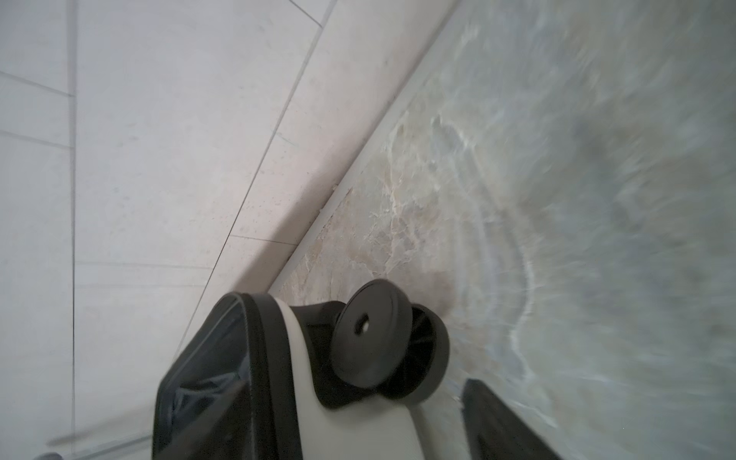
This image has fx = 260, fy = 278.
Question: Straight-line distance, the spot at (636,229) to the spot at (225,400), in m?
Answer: I get 0.179 meters.

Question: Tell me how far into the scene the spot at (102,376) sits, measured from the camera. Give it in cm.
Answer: The spot at (102,376) sits about 37.2 centimeters away.

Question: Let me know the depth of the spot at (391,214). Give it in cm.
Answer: 22.5 centimeters, roughly.

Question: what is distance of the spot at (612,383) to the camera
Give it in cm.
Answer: It's roughly 11.8 centimeters from the lens.

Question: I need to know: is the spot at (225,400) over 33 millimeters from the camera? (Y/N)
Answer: Y

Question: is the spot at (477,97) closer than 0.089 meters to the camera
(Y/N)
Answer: N

